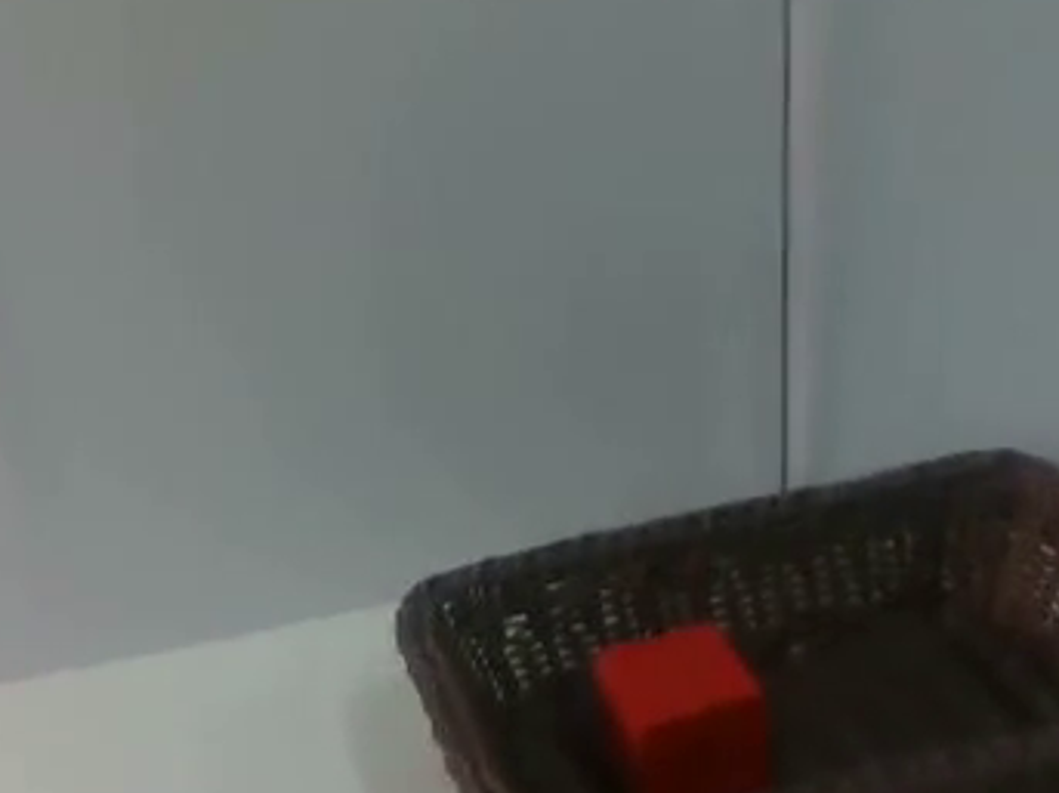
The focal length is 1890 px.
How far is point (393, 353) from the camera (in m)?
0.809
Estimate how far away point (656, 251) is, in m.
0.811
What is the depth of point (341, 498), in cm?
84.4
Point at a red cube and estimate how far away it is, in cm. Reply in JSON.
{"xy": [686, 698], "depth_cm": 68.6}
